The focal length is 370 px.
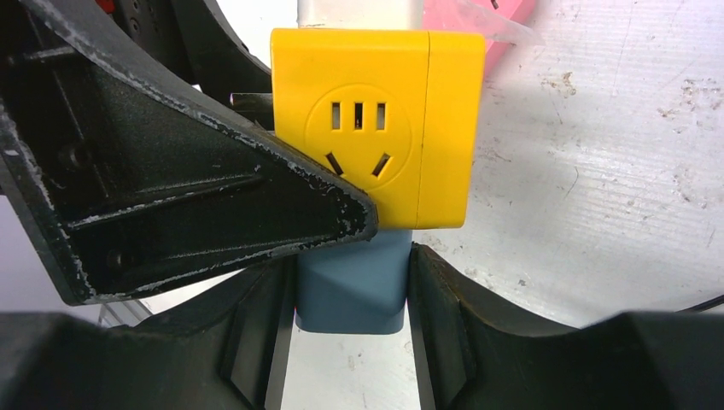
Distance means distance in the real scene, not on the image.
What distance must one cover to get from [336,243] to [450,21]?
0.631 ft

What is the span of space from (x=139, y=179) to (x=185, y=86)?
0.092ft

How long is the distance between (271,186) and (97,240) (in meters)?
0.05

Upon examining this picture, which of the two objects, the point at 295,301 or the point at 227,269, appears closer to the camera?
the point at 227,269

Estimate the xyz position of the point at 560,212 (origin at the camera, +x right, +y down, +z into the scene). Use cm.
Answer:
(12.4, 0.5, 22.6)

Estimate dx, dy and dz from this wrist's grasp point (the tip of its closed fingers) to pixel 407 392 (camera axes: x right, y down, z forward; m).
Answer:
(0.039, 0.122, 0.126)

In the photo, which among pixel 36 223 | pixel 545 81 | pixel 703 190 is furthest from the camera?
pixel 545 81

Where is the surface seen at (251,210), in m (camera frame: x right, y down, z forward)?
(-0.030, 0.002, 0.104)

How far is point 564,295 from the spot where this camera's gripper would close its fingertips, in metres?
0.15

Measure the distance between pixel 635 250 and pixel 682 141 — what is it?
0.206 ft

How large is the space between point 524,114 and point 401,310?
17.4 centimetres

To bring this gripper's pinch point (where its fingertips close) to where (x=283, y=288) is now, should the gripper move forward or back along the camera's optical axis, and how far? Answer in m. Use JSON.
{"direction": "back", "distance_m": 0.032}

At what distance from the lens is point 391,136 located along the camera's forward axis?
0.10 m

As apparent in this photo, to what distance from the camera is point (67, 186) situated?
0.296 ft

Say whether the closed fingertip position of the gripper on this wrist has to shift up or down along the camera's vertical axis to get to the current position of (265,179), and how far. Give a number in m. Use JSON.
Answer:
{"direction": "up", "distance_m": 0.025}

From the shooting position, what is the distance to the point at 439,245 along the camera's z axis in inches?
10.63

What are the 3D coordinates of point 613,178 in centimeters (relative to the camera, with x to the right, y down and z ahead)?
(14.7, -1.5, 21.2)

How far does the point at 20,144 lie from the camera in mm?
81

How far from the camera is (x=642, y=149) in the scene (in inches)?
8.06

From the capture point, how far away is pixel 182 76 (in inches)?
6.49

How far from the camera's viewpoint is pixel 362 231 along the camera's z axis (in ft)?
0.36

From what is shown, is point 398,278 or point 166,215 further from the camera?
point 398,278

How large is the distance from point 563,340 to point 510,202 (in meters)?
0.22

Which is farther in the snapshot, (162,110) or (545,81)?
(545,81)

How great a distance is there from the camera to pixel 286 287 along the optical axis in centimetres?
12.1

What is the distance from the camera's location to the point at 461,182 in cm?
11.0

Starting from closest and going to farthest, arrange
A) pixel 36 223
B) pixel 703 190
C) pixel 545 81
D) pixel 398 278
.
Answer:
pixel 36 223, pixel 398 278, pixel 703 190, pixel 545 81
